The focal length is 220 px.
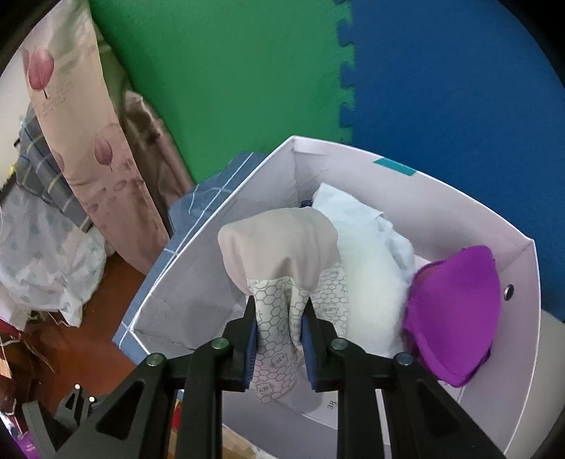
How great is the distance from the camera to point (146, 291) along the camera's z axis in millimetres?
251

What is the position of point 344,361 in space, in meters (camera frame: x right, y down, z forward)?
(0.023, 0.041, 0.065)

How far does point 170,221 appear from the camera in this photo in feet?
1.90

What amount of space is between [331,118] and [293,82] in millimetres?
93

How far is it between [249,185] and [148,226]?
543mm

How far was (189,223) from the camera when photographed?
12.17 inches

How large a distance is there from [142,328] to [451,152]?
17.14 inches

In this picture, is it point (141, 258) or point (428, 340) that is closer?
point (428, 340)

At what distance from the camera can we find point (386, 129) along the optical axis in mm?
287

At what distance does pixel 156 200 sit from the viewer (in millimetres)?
579

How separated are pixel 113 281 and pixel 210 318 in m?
1.01

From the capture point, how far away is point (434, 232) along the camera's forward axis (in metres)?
0.18

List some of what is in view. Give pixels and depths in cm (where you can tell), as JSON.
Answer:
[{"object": "purple garment", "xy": [456, 314], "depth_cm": 11.2}, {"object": "open white shoe box", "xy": [523, 290]}, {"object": "flowered curtain", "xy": [81, 141]}]

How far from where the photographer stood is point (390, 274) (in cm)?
15.6

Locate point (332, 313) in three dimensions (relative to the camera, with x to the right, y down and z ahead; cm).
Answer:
(3.3, 4.3, 12.5)

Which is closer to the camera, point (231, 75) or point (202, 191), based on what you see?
point (231, 75)

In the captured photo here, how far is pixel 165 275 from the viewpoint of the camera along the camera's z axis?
13.1cm

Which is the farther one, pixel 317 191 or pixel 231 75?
pixel 231 75
